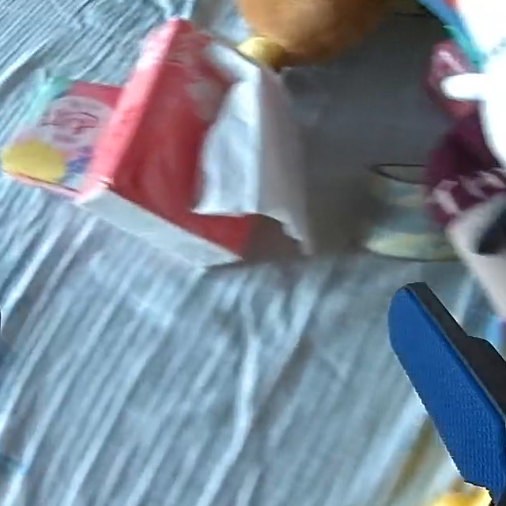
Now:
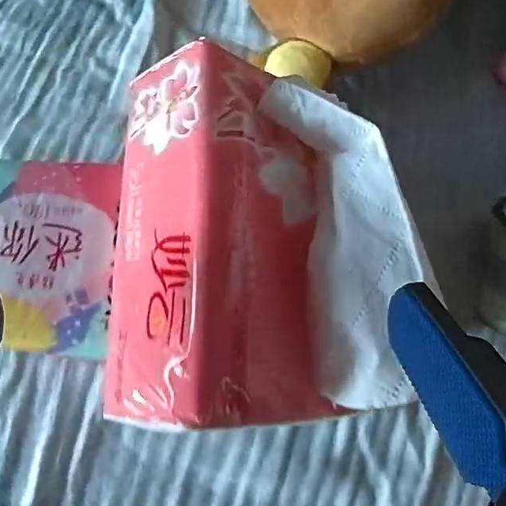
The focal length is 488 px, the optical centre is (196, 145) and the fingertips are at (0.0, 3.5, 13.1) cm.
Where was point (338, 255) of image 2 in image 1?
[216, 134]
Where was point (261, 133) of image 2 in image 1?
[197, 67]
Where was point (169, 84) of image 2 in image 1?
[158, 39]
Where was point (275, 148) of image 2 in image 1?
[204, 78]
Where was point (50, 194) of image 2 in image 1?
[87, 97]
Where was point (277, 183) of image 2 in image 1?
[198, 95]
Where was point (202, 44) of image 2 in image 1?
[178, 21]
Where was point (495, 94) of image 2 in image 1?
[422, 96]
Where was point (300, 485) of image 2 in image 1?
[193, 324]
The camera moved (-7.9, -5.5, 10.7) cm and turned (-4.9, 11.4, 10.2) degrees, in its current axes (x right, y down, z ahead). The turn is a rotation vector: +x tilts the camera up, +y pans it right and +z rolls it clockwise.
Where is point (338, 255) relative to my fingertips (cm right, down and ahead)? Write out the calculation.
Same point in image 1: (216, 134)
Lens distortion: small
Without the rotation = (216, 134) rotated by (4.9, -11.4, -10.2) degrees = (112, 97)
Shift in x = 112 - 338 = -226 px
Pixels from centre = 112 - 196 = -84 px
Depth = (focal length * move right - pixels from centre * move ahead) / shift = (488 * (-7.9) - (-84) * 10.7) / (-226) = (-3855.2 - (-898.8)) / (-226) = -2956.4 / (-226) = 13.1 cm
Right of the camera: about 4.0 cm
Down from the camera: about 3.1 cm
Offset = (right, down, depth) - fingertips = (4.0, 3.1, 13.1) - (0.0, 3.5, 13.1) = (4.0, -0.4, 0.0) cm
Would closing now pinch that exact spot? maybe
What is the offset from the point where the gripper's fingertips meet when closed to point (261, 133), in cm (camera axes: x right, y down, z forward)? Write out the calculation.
Same point in image 1: (197, 67)
Lens distortion: small
Without the rotation = (197, 67) rotated by (4.9, -11.4, -10.2) degrees = (80, 31)
Shift in x = 80 - 261 = -181 px
Pixels from centre = 80 - 196 = -116 px
Depth = (focal length * move right - pixels from centre * move ahead) / shift = (488 * (-7.9) - (-116) * 10.7) / (-181) = (-3855.2 - (-1241.2)) / (-181) = -2614 / (-181) = 14.4 cm
Right of the camera = (x - centre x) * depth / focal length = (261 - 196) * 14.4 / 488 = 1.9 cm
Down from the camera = (y - centre y) * depth / focal length = (133 - 145) * 14.4 / 488 = -0.4 cm
Offset = (right, down, depth) - fingertips = (1.9, -0.4, 14.4) - (0.0, 3.5, 13.1) = (1.9, -3.9, 1.3) cm
Would closing now pinch that exact spot? no
